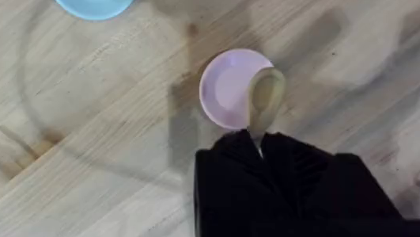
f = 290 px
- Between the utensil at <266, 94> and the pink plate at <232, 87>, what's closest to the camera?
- I'd say the utensil.
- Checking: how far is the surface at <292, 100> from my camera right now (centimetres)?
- 31.1 centimetres from the camera.
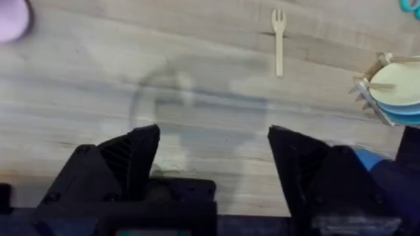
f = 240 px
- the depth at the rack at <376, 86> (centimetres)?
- Around 45.6 centimetres.
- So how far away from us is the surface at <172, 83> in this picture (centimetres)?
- Somewhere near 39.5 centimetres.
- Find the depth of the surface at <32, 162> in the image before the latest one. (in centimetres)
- Somewhere near 27.7 centimetres.
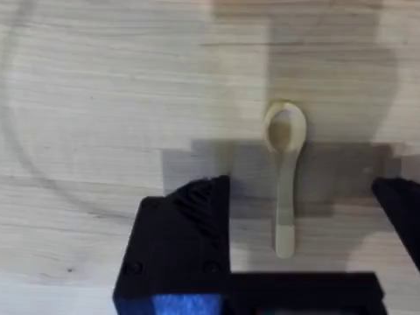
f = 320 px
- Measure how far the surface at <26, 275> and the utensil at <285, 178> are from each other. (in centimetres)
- Roughly 20.5 centimetres.
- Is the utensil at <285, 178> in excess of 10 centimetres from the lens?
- yes
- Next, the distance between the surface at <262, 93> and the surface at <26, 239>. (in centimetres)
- Approximately 19.3 centimetres.
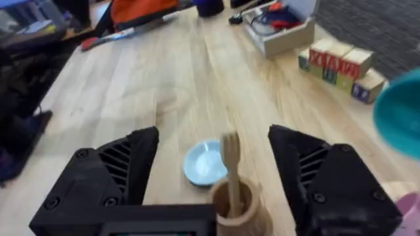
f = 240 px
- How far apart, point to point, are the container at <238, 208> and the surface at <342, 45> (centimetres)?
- I get 31.1 centimetres.
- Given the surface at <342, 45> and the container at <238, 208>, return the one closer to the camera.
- The container at <238, 208>.
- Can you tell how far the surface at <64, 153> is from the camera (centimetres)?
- Maybe 48.9 centimetres.
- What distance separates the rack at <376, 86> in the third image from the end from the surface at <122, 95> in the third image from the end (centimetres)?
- The distance is about 46.1 centimetres.
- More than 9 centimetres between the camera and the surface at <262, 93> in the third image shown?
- yes
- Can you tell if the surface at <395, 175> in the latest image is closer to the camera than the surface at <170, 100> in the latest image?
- yes
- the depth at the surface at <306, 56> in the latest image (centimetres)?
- Roughly 44.5 centimetres from the viewpoint.
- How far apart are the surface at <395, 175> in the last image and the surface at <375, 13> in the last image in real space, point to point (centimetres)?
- That's roughly 240.1 centimetres.
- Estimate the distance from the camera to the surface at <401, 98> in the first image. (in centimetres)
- Roughly 33.5 centimetres from the viewpoint.
